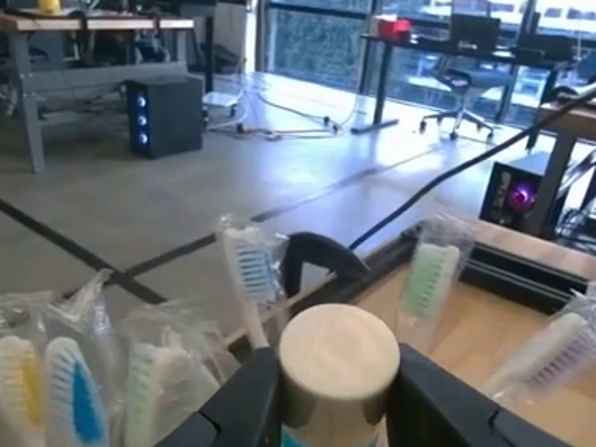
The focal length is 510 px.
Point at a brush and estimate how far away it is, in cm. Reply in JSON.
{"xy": [245, 243], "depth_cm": 19.3}
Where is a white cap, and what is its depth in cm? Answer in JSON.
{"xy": [339, 352], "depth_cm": 9.1}
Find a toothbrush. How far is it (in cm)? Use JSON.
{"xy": [74, 397], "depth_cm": 12.8}
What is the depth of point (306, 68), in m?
4.975
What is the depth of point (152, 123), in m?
3.309
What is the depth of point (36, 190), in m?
2.821
